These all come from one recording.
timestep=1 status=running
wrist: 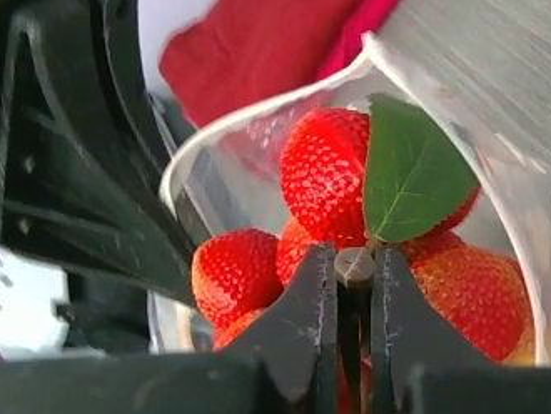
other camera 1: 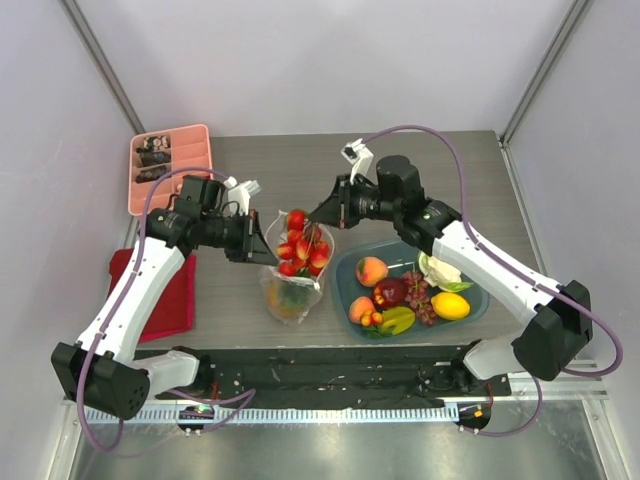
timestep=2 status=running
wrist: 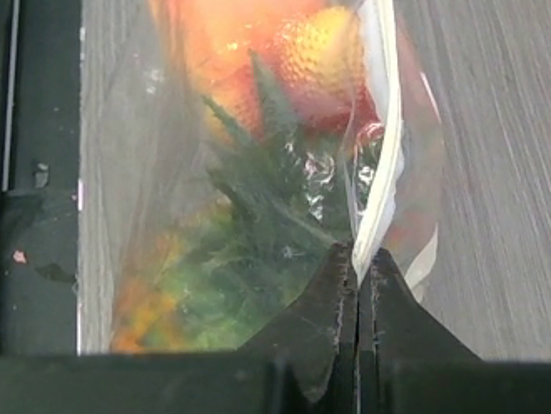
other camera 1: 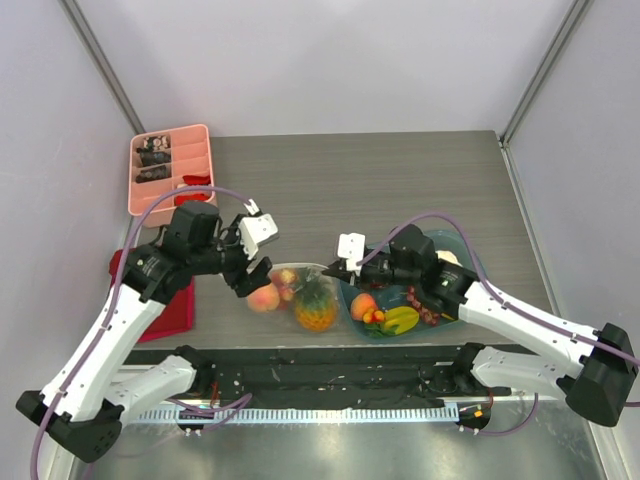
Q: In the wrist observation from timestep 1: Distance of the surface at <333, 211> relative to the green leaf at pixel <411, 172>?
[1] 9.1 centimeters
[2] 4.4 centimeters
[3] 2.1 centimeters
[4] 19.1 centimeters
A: 3
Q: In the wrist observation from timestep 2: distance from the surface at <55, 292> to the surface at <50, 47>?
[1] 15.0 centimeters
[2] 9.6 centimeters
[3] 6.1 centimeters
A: 1
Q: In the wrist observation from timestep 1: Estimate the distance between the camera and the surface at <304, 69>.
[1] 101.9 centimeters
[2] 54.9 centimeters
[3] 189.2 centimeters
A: 2
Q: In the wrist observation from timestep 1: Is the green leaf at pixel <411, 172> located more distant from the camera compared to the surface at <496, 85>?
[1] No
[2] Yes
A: 1
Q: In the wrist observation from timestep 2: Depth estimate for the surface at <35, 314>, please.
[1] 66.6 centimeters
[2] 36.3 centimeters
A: 2
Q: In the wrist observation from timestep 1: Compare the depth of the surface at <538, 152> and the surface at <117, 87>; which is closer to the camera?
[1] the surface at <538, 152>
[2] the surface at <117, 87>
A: 2
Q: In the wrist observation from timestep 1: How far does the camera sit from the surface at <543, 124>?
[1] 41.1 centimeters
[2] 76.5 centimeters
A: 1
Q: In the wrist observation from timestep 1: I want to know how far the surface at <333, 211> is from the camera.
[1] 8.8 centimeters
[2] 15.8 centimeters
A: 2
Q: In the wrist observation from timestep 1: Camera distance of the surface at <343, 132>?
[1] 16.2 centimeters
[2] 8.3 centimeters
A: 1
